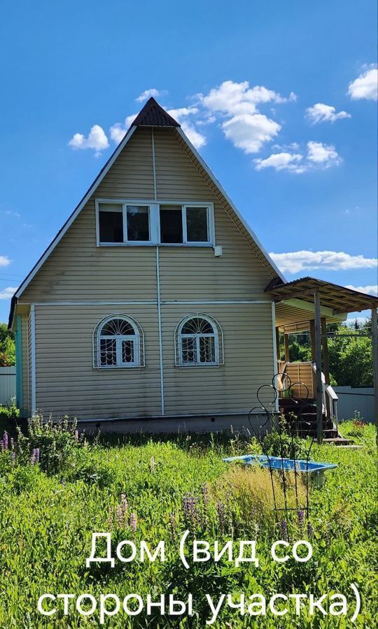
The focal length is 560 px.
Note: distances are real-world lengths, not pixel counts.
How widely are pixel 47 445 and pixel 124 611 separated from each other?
15.7ft

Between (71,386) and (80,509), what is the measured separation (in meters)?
7.54

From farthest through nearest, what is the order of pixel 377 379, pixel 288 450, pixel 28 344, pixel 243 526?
1. pixel 28 344
2. pixel 377 379
3. pixel 288 450
4. pixel 243 526

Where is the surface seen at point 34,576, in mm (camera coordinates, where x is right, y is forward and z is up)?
(-1201, 4383, -2040)

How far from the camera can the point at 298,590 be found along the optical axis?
410 cm

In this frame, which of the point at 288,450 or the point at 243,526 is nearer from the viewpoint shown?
the point at 243,526

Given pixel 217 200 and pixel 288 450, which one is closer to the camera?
pixel 288 450

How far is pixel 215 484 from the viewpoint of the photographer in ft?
21.9

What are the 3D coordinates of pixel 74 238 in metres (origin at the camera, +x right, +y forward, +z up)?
(-2.76, 13.60, 1.83)

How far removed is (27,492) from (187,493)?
2439 millimetres

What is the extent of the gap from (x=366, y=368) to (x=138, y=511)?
2637 centimetres

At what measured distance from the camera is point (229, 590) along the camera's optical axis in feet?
12.5

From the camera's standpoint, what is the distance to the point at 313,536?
5.14 m

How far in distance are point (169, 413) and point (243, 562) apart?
950 centimetres

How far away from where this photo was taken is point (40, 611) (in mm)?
3818

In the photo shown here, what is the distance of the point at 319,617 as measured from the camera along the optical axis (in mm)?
3697

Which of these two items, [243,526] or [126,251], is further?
[126,251]

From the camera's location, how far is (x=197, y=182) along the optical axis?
14.5 m

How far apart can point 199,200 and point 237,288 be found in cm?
249

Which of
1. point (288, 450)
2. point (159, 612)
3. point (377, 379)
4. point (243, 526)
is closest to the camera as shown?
point (159, 612)

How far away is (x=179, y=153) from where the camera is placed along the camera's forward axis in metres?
14.4

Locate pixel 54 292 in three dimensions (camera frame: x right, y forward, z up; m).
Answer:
(-3.19, 13.39, 0.52)

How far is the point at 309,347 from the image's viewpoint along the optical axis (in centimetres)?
3994
